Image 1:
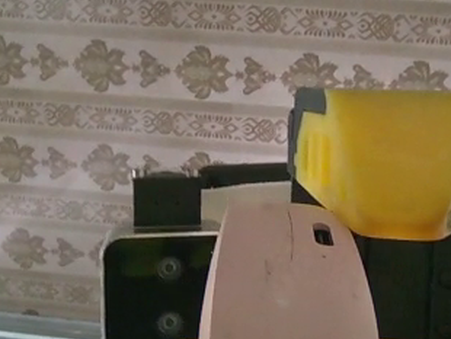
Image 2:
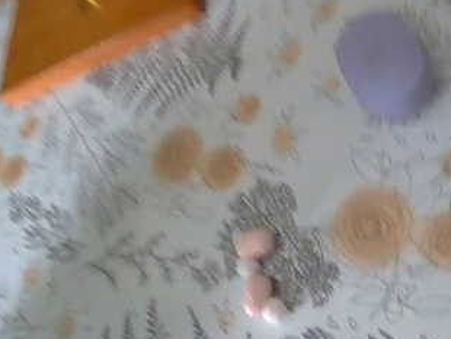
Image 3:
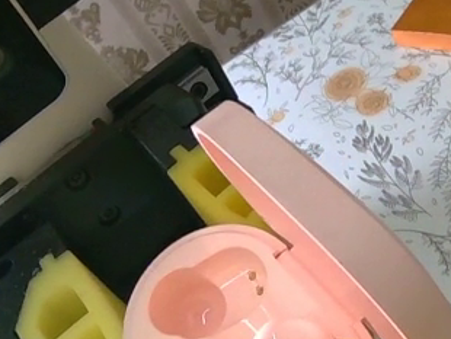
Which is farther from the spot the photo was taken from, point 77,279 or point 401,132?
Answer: Point 401,132.
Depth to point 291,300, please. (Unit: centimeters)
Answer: 10.7 cm.
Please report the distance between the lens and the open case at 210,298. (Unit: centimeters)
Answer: 11.8 cm.
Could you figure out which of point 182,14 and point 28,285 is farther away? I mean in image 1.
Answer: Point 28,285.
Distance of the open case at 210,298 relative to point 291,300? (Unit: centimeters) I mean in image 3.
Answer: 1.9 cm.
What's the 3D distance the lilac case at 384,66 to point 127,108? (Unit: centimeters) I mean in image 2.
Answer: 21.2 cm.
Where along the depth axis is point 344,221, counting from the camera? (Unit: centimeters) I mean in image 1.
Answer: 10.6 cm.
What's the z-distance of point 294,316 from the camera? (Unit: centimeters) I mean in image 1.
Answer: 8.4 cm.
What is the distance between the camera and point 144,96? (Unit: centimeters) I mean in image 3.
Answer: 16.6 cm.
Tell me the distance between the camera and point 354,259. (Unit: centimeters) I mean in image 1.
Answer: 9.4 cm.
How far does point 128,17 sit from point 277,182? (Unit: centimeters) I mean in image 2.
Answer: 19.4 cm.
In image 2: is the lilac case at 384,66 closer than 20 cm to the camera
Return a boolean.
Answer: False
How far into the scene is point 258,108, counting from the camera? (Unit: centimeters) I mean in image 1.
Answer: 72.9 cm.
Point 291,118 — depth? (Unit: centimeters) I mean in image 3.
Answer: 49.8 cm.
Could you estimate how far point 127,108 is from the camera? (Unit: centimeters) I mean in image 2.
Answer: 42.3 cm.
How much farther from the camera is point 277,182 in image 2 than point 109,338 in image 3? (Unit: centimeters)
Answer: 19.7 cm.
